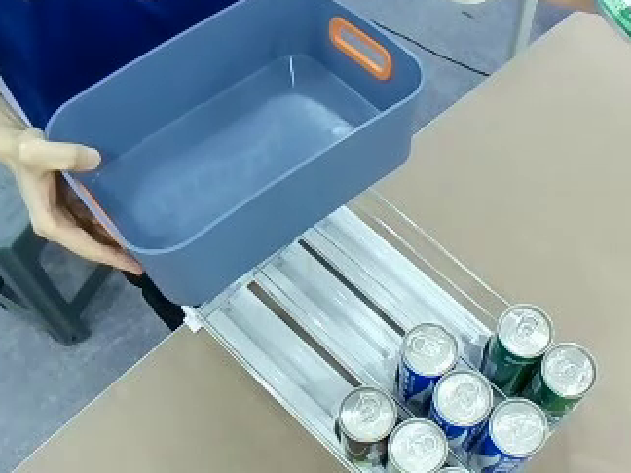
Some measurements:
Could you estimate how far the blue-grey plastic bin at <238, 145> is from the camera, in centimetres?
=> 63.5 centimetres
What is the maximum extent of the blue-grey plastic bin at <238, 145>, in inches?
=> 11.6 inches
